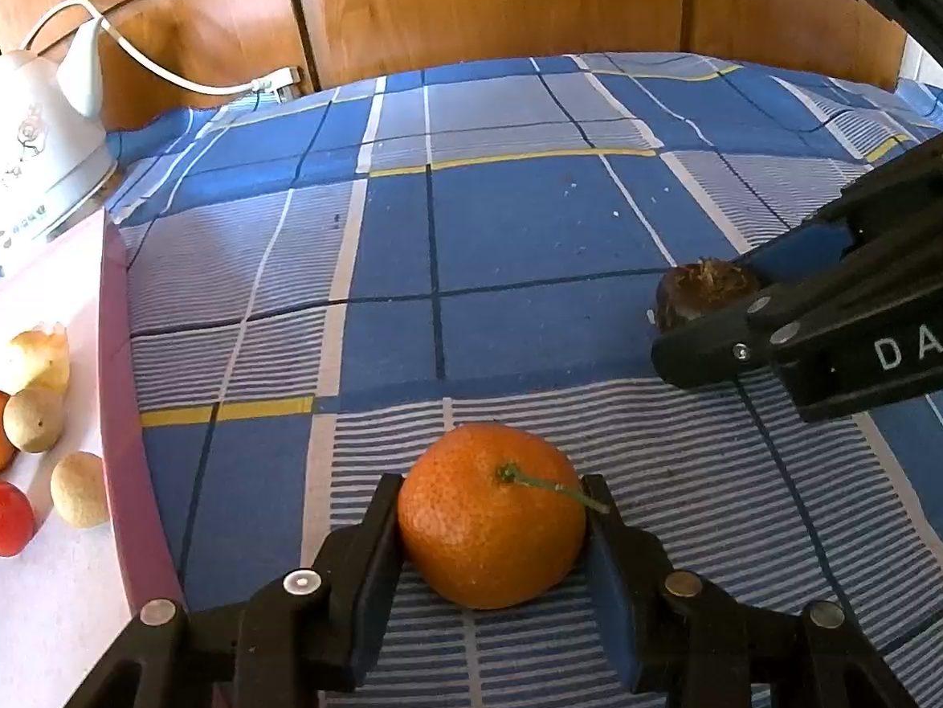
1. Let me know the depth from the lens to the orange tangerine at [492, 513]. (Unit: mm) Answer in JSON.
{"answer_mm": 89}
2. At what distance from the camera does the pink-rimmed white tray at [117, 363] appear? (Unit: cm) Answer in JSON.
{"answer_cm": 14.4}
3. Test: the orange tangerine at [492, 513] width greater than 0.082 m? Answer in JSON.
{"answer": false}
